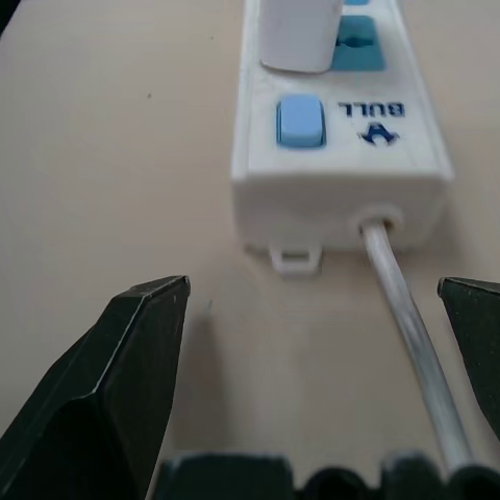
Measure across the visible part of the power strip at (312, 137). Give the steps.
Actual size ≈ 5.6 cm
Endpoints: (234, 137), (441, 137)
Size in the image = 441 - 234 = 207 px
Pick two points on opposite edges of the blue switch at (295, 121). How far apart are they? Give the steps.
Actual size ≈ 1.2 cm
Endpoints: (277, 121), (323, 121)
Size in the image = 323 - 277 = 46 px
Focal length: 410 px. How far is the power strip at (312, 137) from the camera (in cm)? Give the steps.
Distance = focal length × actual size / size in the image = 410 × 5.6 / 207 = 11.1 cm
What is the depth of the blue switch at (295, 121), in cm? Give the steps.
Distance = focal length × actual size / size in the image = 410 × 1.2 / 46 = 10.7 cm
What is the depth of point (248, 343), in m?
0.114
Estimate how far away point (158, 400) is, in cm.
7.6
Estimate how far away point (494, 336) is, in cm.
7.9
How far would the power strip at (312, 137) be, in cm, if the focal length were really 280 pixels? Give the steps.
Distance = focal length × actual size / size in the image = 280 × 5.6 / 207 = 7.6 cm
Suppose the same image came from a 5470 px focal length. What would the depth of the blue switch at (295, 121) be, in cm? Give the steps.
Distance = focal length × actual size / size in the image = 5470 × 1.2 / 46 = 142.7 cm
